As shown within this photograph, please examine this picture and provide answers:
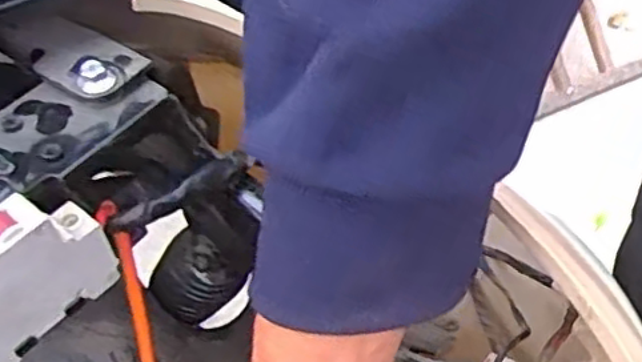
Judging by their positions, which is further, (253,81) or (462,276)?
(462,276)

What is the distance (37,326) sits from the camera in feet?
1.08

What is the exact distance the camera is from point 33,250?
11.90 inches

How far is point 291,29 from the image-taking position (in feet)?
0.75

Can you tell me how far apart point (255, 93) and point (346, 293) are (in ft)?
0.24

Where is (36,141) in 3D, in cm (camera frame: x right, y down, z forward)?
(-11.7, -1.5, 33.6)

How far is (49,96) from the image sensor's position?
1.143 ft

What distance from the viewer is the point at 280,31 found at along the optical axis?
0.23m

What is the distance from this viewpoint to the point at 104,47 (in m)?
0.36

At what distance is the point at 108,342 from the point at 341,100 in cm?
28.1

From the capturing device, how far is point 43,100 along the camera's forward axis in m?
0.35

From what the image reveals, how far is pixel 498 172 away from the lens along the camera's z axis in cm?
25.9

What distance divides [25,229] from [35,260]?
0.02m

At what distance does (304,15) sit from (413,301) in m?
0.11

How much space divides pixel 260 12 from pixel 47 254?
13.9cm

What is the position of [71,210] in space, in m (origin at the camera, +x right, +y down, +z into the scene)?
(-0.101, 0.013, 0.326)

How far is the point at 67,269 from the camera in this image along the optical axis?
0.32 m

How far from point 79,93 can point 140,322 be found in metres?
0.13

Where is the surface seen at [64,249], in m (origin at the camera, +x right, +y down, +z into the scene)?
(-0.101, 0.028, 0.315)
